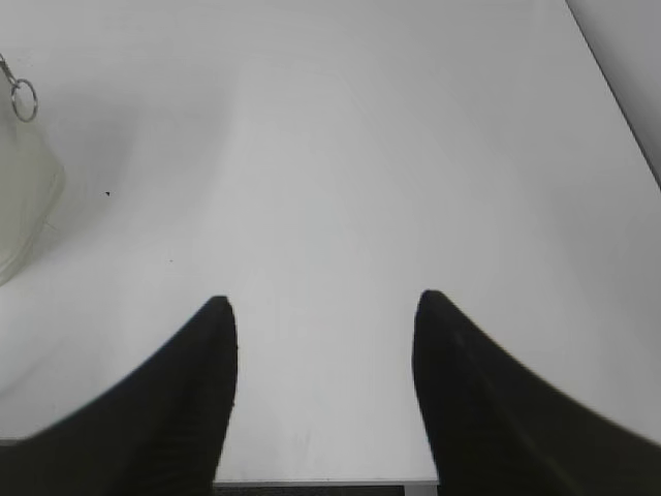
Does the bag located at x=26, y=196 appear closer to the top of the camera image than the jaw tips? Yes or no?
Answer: yes
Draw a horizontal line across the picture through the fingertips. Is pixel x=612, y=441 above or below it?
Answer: below
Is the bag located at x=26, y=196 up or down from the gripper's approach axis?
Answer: down
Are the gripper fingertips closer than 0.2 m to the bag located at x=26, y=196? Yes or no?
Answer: no
